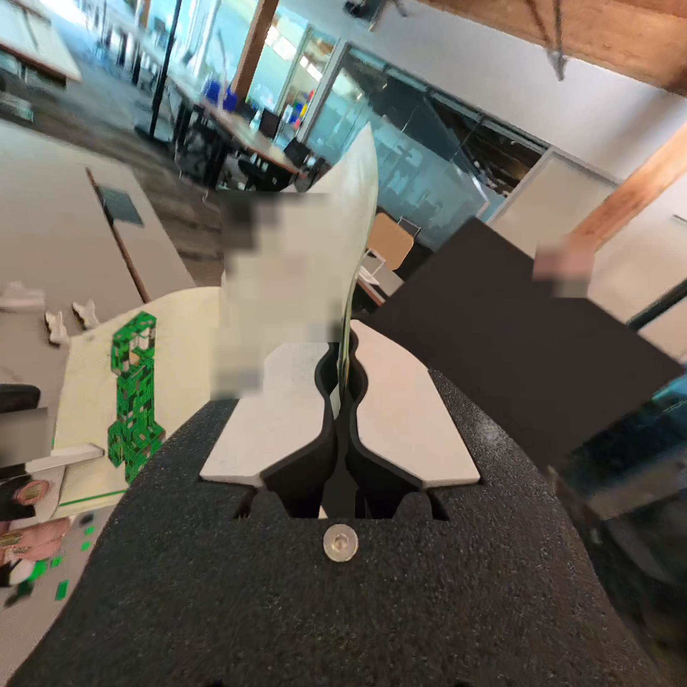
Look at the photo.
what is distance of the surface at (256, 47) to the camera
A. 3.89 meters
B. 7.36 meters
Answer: A
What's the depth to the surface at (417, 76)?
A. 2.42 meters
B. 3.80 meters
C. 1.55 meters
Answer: B
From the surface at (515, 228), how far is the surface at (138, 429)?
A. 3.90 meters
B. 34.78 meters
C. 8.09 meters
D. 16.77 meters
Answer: A
